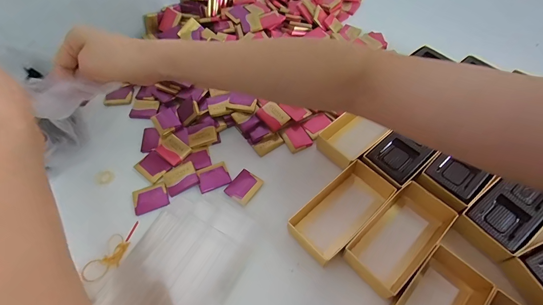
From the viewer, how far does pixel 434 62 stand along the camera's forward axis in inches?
9.82

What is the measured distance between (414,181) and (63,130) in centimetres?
39.0

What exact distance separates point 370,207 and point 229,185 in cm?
17.1

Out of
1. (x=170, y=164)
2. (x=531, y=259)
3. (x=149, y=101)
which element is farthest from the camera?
(x=149, y=101)

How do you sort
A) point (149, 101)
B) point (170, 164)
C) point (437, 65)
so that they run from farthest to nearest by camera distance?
point (149, 101) → point (170, 164) → point (437, 65)

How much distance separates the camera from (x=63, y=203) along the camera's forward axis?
329 millimetres

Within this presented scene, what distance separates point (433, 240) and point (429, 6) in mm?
801

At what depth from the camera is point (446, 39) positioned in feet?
3.196

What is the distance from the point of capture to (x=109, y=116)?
0.429m

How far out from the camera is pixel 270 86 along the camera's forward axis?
31.3 centimetres

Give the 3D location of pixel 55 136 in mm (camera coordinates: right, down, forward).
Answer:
(-235, -18, 307)

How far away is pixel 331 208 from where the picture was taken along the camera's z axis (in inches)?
13.04

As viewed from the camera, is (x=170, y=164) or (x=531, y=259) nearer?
(x=531, y=259)

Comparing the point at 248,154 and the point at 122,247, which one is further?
the point at 248,154

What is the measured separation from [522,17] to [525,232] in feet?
2.712

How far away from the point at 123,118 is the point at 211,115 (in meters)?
0.155

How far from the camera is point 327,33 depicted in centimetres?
48.3

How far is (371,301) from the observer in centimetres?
27.9

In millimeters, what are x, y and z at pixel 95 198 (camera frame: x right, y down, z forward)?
(-211, 55, 340)

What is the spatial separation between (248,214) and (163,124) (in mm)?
185

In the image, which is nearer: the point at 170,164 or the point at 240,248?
the point at 240,248

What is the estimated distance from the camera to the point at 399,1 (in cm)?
85.6

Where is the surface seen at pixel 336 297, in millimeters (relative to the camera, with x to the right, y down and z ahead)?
(65, 145, 282)
